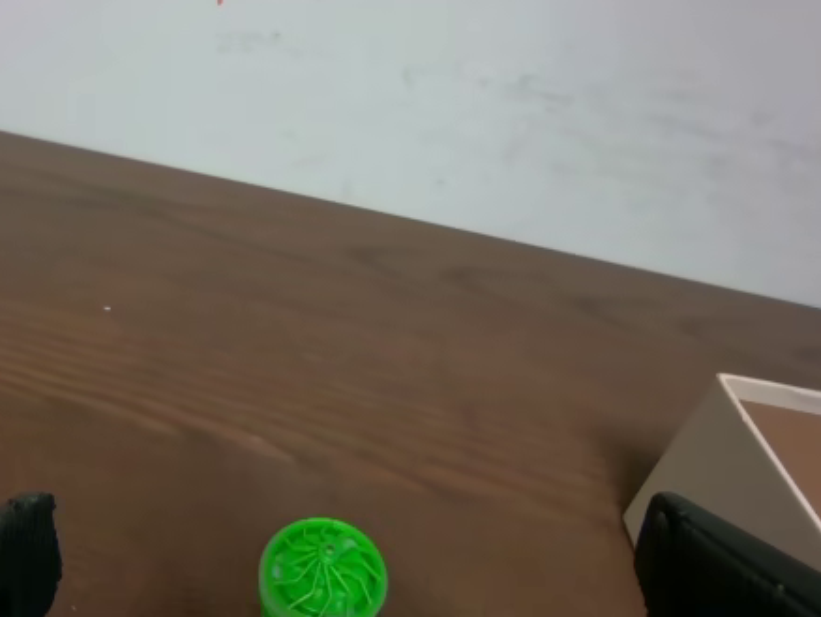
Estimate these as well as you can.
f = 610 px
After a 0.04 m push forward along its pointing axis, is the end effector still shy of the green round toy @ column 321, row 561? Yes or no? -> Yes
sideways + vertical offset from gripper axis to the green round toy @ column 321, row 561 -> Left by 0.007 m / down by 0.126 m
